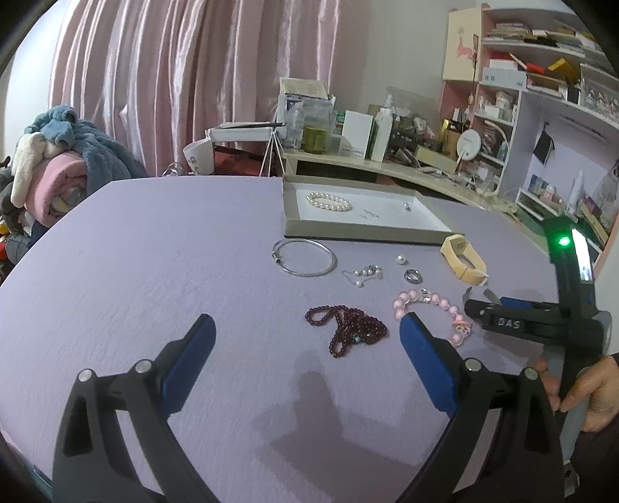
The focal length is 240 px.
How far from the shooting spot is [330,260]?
27.8 cm

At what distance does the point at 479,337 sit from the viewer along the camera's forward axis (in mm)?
195

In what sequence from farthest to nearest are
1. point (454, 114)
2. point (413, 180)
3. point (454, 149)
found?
point (454, 114)
point (454, 149)
point (413, 180)

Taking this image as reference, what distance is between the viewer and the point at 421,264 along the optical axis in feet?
0.97

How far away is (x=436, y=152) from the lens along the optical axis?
3.291 ft

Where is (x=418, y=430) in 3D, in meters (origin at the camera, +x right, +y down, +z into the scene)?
(0.077, 0.126, 0.120)

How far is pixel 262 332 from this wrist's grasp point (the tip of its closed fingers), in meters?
0.07

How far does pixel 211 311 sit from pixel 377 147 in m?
0.92

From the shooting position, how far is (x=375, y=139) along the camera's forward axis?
865 mm

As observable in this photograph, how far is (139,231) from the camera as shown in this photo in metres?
0.28

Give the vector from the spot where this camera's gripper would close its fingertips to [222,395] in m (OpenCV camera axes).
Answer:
(-0.059, 0.063, 0.003)

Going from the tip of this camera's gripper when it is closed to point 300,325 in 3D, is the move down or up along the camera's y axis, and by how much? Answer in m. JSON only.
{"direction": "down", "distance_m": 0.027}

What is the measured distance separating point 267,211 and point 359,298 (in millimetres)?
209

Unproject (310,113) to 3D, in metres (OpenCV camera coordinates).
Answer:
(0.007, -0.518, 0.773)

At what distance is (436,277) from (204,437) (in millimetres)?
297

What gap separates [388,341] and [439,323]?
0.07 m

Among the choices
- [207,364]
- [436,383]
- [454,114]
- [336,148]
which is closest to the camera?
[436,383]

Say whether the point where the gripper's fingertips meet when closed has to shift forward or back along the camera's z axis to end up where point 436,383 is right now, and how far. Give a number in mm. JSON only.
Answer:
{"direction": "back", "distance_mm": 61}

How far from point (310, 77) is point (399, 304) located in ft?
3.81

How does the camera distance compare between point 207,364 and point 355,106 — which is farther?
point 355,106

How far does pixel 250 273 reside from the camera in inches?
9.56

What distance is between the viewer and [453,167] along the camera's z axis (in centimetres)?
96.5

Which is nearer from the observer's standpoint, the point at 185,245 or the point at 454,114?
the point at 185,245

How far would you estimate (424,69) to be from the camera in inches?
36.79

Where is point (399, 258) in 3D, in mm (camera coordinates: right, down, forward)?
(115, 7, 286)

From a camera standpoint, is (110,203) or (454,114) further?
(454,114)

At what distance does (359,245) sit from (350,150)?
693 millimetres
